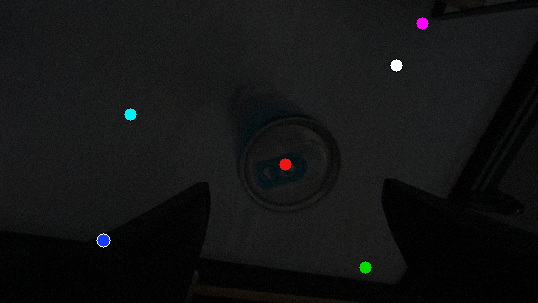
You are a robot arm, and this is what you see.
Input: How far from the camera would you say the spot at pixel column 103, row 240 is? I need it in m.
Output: 0.061
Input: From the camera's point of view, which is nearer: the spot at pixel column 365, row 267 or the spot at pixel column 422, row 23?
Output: spot at pixel column 422, row 23
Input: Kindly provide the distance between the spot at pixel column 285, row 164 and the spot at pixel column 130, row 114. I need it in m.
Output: 0.174
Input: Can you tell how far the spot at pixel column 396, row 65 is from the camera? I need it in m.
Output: 0.267
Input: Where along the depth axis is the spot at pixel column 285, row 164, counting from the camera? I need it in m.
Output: 0.134
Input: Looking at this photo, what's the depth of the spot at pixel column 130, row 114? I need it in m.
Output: 0.241
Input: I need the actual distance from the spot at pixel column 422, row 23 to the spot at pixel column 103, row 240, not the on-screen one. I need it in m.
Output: 0.303
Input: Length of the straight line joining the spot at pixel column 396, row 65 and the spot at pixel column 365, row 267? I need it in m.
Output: 0.247
